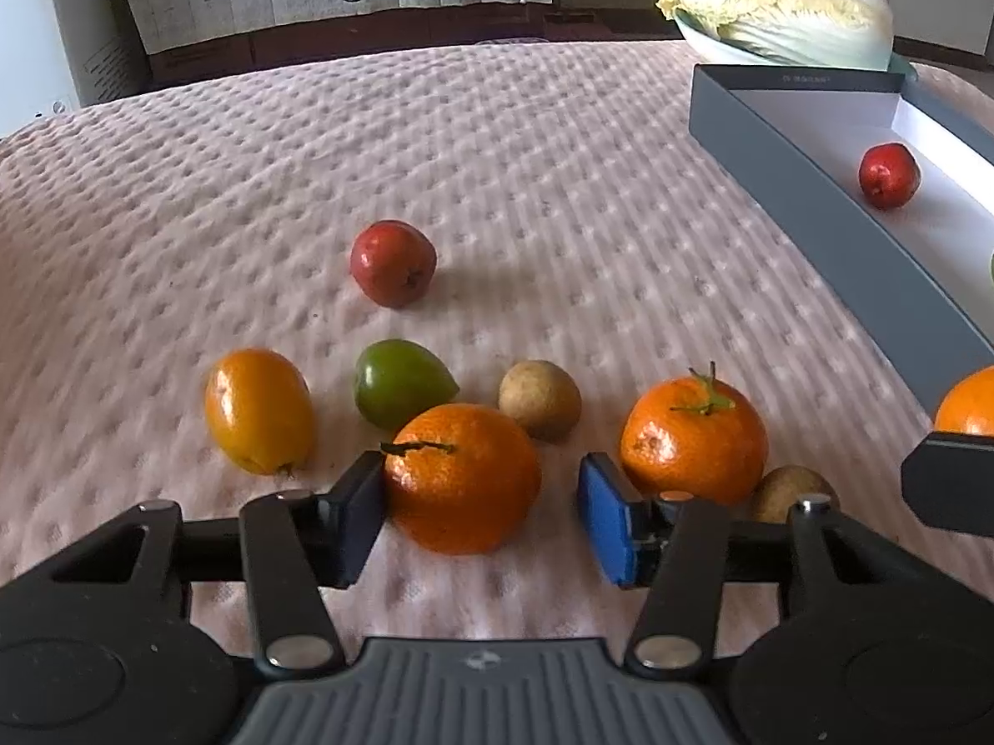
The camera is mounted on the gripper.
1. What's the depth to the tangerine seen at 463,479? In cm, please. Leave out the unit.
13.9
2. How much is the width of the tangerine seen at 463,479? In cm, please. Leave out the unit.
3.8
